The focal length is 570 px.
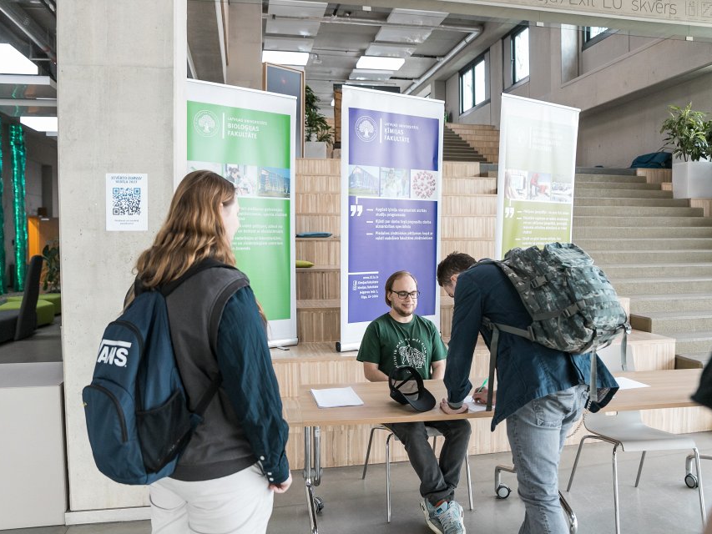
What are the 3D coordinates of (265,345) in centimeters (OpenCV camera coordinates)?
(-22, 19, 138)

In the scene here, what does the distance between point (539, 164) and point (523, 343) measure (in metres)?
2.75

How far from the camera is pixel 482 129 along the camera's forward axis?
1323 cm

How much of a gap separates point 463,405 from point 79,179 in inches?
83.1

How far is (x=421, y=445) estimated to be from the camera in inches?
109

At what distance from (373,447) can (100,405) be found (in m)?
2.71

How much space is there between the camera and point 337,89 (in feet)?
30.8

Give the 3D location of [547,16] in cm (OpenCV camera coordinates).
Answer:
(162, -212, 482)

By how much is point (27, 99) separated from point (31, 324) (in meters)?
3.09

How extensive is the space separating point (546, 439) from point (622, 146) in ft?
31.5

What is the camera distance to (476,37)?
13.4 m

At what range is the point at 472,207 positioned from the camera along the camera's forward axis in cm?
635

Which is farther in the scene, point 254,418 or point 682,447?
point 682,447

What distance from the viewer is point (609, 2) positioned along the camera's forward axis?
4742 mm

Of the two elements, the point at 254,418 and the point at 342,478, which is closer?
the point at 254,418

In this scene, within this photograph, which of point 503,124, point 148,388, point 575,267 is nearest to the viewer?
point 148,388

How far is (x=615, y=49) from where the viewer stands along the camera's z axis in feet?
33.4

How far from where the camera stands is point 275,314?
3950 mm

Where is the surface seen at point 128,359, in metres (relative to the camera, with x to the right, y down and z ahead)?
(-0.52, 0.21, 1.28)

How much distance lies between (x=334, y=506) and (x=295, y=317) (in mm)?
1357

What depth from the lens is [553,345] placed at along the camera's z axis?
1.96 meters

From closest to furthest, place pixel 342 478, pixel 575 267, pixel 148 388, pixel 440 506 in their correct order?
pixel 148 388 < pixel 575 267 < pixel 440 506 < pixel 342 478

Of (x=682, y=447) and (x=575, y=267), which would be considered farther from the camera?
(x=682, y=447)
